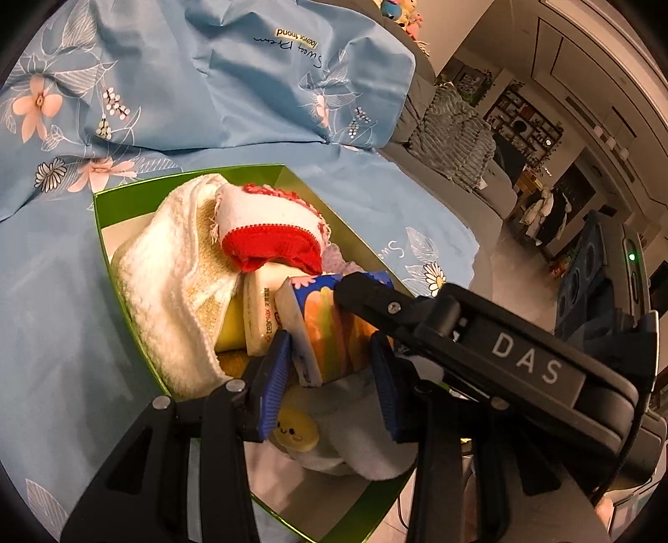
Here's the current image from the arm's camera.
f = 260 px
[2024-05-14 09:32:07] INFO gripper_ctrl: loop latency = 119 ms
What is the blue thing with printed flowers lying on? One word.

Bed

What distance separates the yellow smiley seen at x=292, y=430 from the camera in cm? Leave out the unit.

11.8

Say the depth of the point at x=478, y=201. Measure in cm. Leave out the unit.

100.6

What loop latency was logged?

The logged loop latency was 119 ms.

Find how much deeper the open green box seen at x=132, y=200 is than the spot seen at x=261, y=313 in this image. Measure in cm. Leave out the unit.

2.2

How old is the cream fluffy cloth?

The photo can't show how old the cloth is.

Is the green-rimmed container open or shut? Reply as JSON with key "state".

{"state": "open"}

